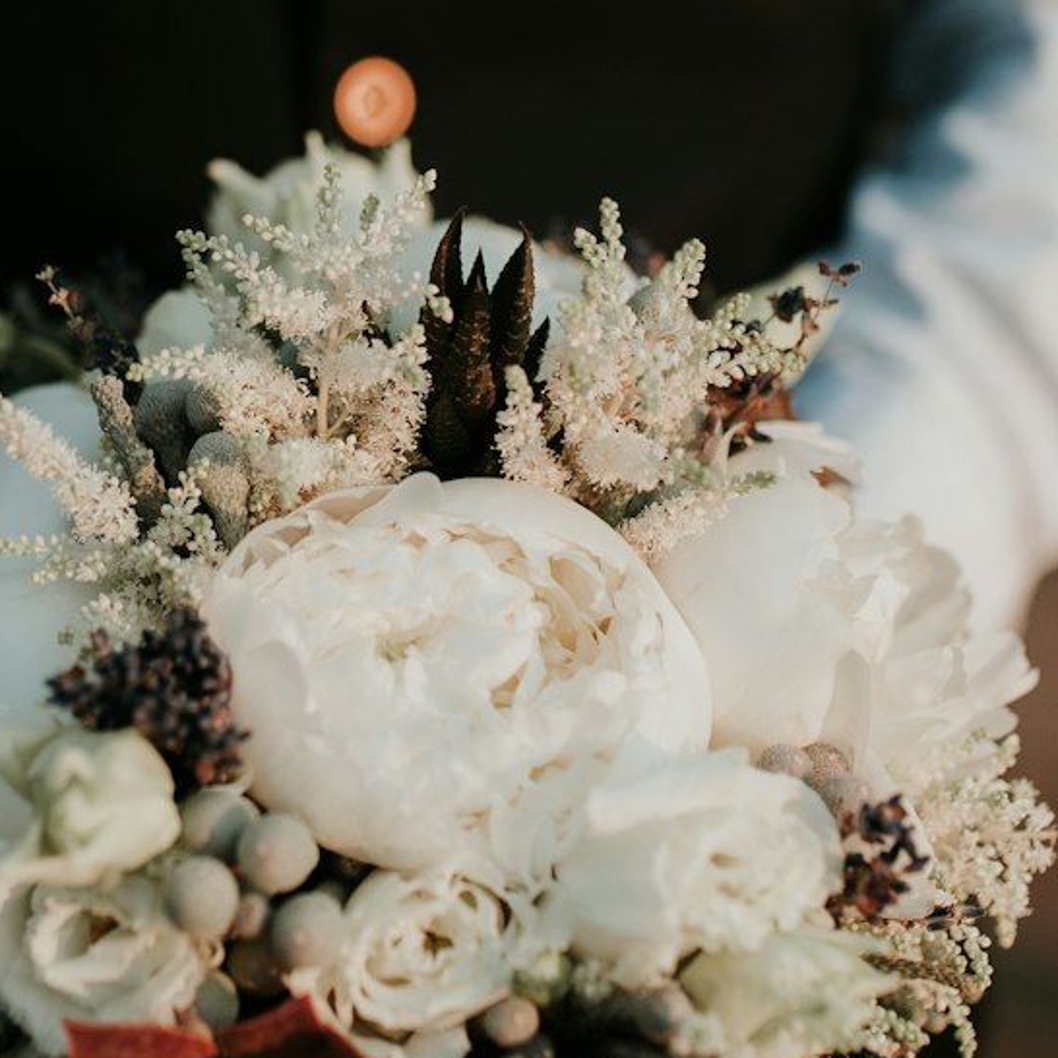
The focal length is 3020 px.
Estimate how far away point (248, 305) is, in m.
0.68
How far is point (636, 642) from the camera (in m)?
0.61
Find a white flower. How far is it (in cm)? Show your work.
Pixel: (442, 665)
Edges: (237, 671), (698, 653)
Apparent size = sqrt((698 - 237)**2 + (671 - 653)**2) = 461 px
Physical size ~ 9.2 cm
Distance from the camera = focal length * physical size / apparent size = 3020 * 9.2 / 461 = 60.3 cm
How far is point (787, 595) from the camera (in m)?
0.64
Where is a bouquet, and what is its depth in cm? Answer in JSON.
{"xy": [367, 766], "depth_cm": 59.9}
